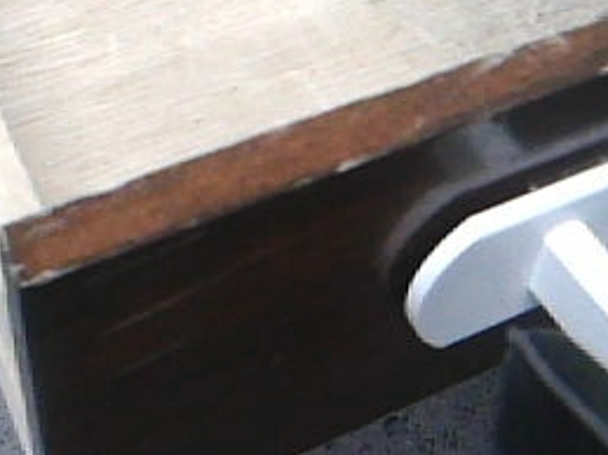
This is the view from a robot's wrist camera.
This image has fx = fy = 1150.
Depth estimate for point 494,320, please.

18.4 cm

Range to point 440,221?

16.6 cm

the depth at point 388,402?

20.3 cm

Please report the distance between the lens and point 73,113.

24.1 cm

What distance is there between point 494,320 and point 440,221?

2.6 cm

